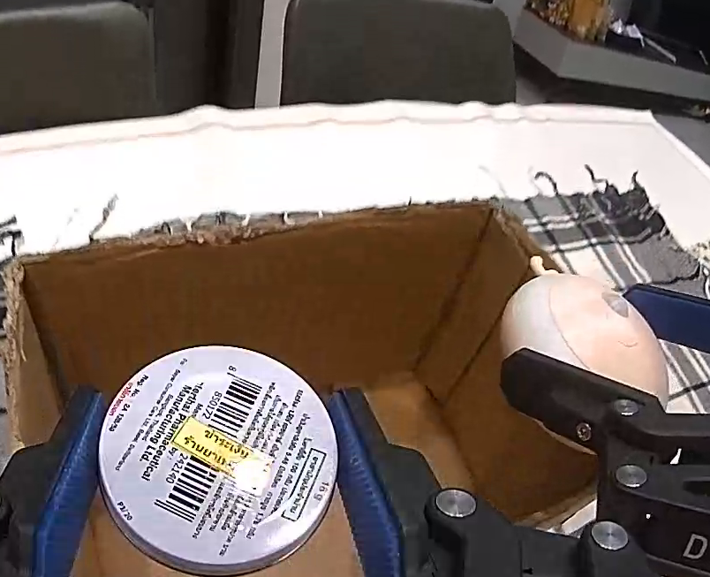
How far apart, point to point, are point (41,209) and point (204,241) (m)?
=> 0.279
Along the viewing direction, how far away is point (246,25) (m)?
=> 1.291
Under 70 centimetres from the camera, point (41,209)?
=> yes
